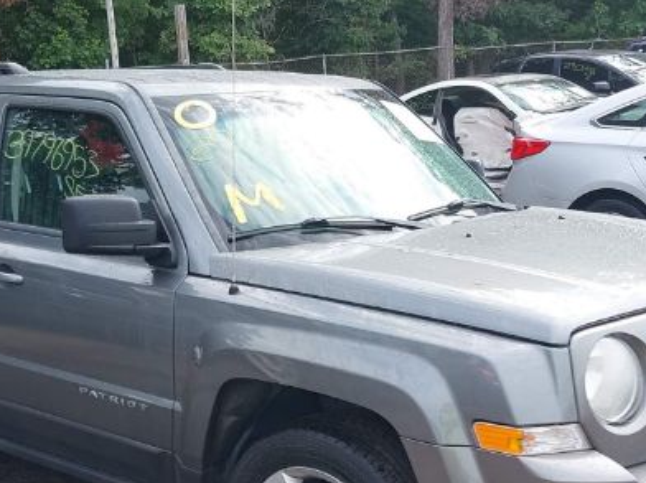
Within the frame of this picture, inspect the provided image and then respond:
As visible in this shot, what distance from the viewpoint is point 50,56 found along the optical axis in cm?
2473

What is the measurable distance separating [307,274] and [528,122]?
18.3 feet

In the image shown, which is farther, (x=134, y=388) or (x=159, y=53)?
(x=159, y=53)

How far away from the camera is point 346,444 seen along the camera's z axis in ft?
12.3

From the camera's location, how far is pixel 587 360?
3.48 meters

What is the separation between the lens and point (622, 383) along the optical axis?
3.60 meters

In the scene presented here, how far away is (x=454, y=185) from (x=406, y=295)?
1465 millimetres

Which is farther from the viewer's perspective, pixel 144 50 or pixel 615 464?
pixel 144 50

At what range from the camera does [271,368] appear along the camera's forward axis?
3.89 m

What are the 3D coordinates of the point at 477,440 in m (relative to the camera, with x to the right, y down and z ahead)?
(0.42, 0.55, 3.45)

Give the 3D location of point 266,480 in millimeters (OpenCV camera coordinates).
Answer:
(-178, 754, 3934)

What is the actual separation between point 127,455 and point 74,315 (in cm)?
55

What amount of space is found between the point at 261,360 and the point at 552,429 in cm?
95

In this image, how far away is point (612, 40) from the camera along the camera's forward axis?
33.6 meters

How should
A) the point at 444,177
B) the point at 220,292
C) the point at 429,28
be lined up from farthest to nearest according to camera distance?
the point at 429,28 > the point at 444,177 > the point at 220,292

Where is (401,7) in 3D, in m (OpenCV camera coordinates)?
(1.95, -5.92, 32.96)

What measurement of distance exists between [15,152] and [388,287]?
193 centimetres

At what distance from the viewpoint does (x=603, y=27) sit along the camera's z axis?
115 ft

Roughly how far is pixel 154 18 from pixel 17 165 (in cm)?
2193

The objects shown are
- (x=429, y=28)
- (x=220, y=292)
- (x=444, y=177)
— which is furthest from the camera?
(x=429, y=28)

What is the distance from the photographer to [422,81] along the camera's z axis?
2965cm

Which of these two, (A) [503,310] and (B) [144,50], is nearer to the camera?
(A) [503,310]

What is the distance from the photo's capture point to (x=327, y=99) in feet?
16.9
